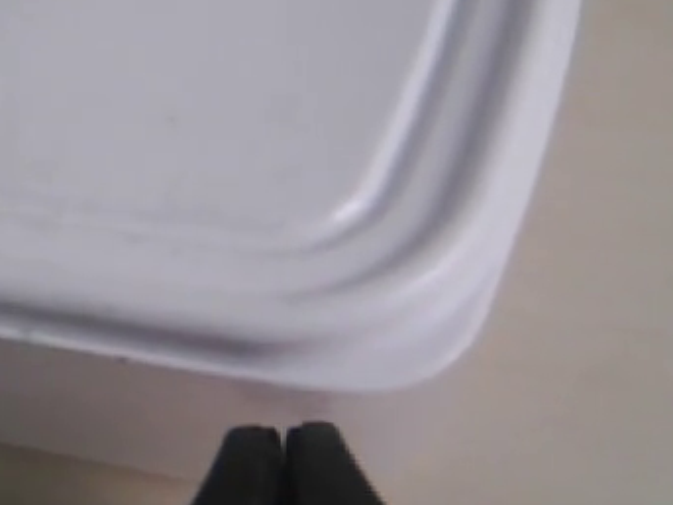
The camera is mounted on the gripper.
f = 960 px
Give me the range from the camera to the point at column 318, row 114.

11.9 centimetres

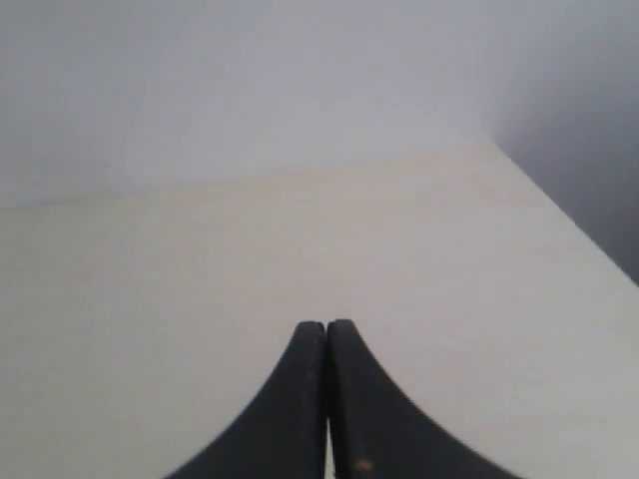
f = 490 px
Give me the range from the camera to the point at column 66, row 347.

46.6 centimetres

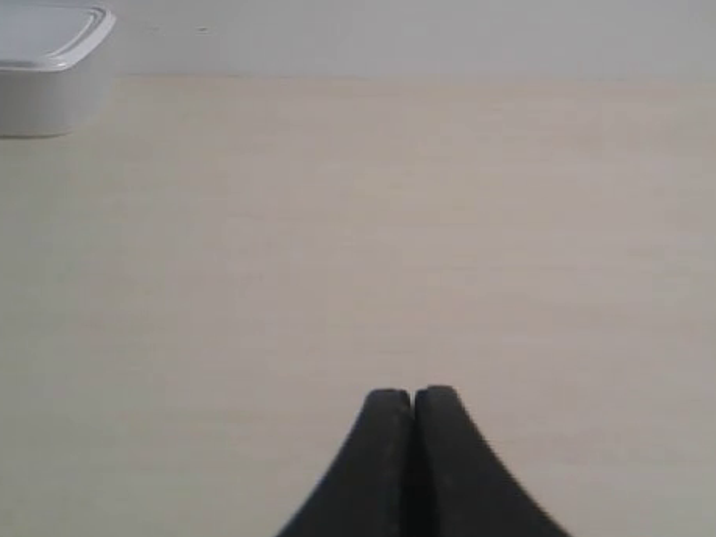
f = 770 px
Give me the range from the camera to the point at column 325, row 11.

65.8 centimetres

